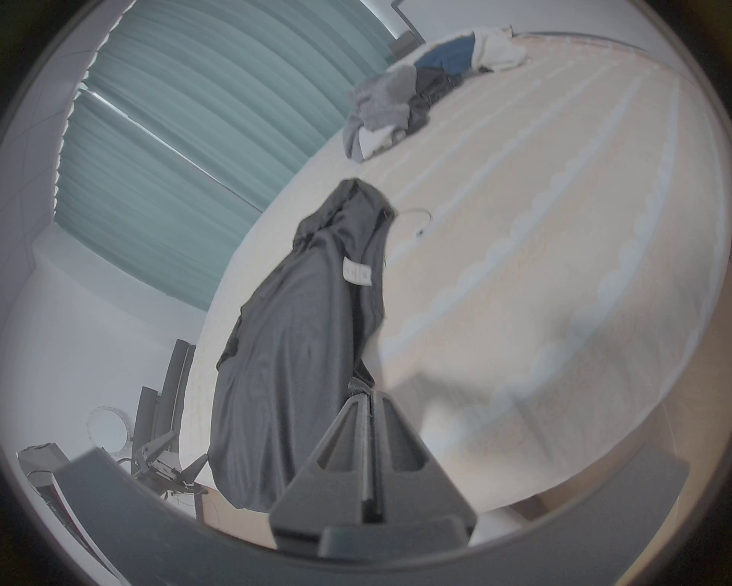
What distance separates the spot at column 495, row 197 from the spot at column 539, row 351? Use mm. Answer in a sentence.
Going straight from the spot at column 495, row 197 to the spot at column 539, row 351 covers 130 mm.
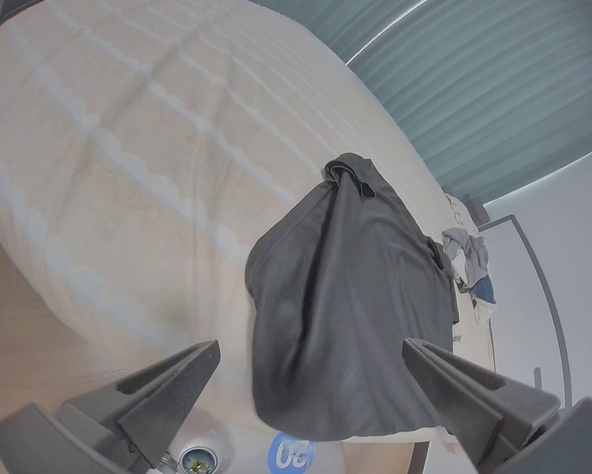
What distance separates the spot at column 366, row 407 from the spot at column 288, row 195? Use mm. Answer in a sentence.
Going straight from the spot at column 366, row 407 to the spot at column 288, row 195 covers 218 mm.
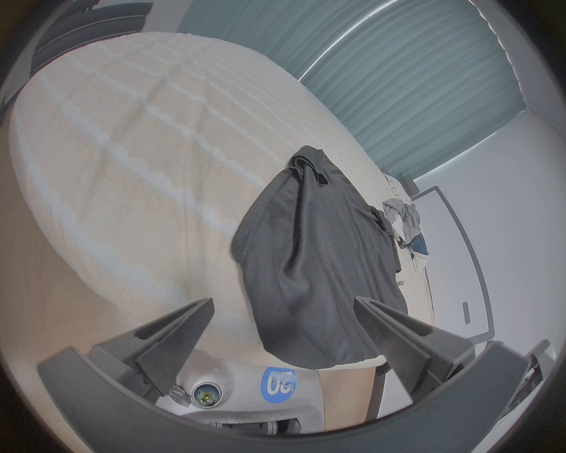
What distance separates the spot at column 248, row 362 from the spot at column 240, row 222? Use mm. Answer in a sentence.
Going straight from the spot at column 248, row 362 to the spot at column 240, row 222 covers 130 mm.
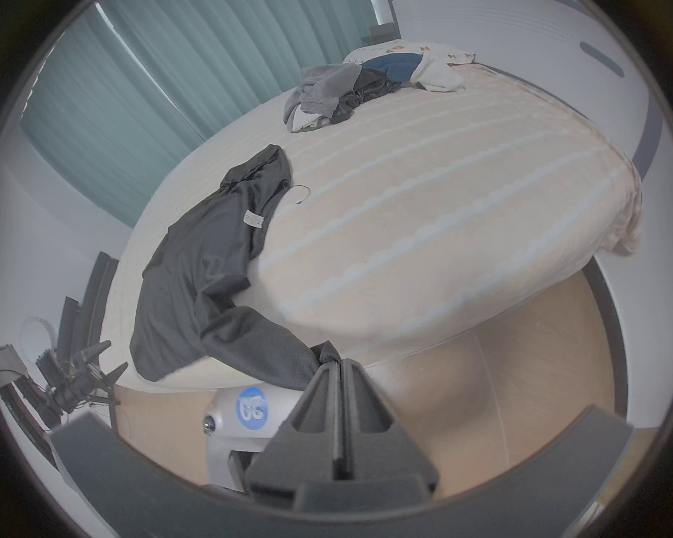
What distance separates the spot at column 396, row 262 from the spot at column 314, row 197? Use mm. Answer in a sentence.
Going straight from the spot at column 396, row 262 to the spot at column 314, row 197 covers 157 mm.
